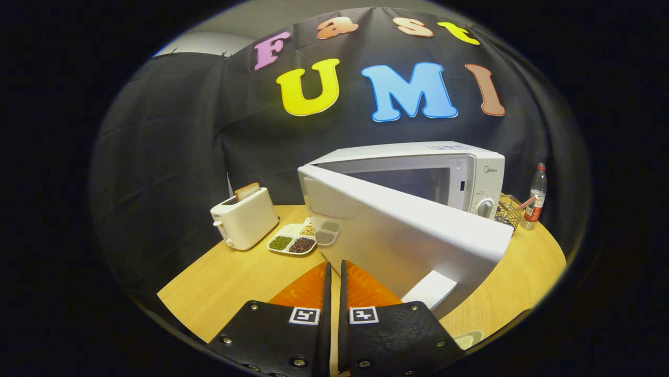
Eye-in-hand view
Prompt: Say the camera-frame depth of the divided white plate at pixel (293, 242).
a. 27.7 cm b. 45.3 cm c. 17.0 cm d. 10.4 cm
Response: b.

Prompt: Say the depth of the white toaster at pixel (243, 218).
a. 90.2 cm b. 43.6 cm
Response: b.

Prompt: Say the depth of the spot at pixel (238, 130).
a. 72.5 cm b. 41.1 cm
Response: a.

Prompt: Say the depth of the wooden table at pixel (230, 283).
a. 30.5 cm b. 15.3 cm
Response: a.

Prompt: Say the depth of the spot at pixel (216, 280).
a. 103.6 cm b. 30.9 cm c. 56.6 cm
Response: b.

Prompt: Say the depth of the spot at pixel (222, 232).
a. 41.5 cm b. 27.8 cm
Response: a.

